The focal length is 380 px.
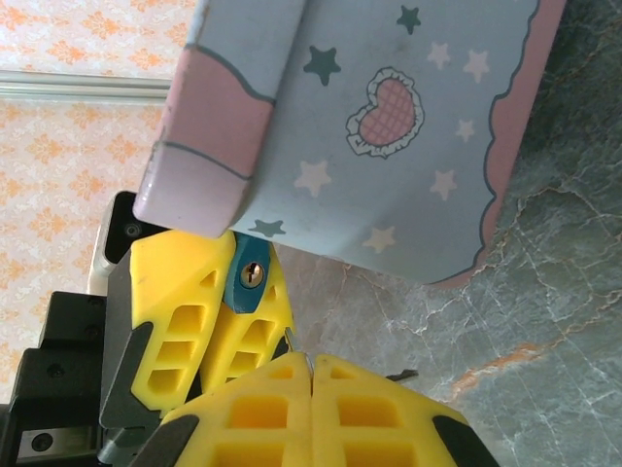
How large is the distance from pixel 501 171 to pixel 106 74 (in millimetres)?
814

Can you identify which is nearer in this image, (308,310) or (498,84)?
(498,84)

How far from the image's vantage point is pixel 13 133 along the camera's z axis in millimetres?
662

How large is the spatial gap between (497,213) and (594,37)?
0.059 metres

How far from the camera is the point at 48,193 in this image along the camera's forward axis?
0.659m

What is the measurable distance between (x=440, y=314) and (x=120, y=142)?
2.409ft

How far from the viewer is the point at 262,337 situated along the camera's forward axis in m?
0.137

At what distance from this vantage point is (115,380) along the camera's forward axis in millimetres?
114

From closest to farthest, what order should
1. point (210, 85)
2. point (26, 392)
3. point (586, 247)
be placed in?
point (210, 85) → point (586, 247) → point (26, 392)

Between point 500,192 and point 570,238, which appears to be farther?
point 570,238

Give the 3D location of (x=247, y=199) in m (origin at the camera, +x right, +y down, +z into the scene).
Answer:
(-0.012, -0.006, 0.070)

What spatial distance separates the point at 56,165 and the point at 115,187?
0.102m

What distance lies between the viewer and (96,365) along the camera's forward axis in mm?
148

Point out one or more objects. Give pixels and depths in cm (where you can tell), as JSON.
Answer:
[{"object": "pastel tin", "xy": [389, 146], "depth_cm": 7.5}, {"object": "key", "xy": [297, 350]}]

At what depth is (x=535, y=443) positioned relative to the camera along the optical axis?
12.8 centimetres

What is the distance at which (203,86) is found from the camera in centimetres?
6.0

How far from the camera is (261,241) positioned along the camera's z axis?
119 millimetres

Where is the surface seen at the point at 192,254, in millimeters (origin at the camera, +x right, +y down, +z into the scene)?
(-38, 8, 119)
